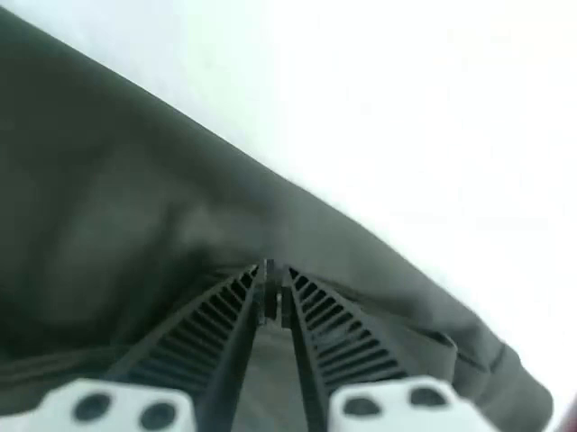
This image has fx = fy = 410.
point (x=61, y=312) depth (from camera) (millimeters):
153
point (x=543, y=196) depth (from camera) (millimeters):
167
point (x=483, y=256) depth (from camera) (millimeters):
169
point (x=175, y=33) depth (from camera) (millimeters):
151
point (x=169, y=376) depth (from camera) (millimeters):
83
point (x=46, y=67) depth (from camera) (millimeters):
145
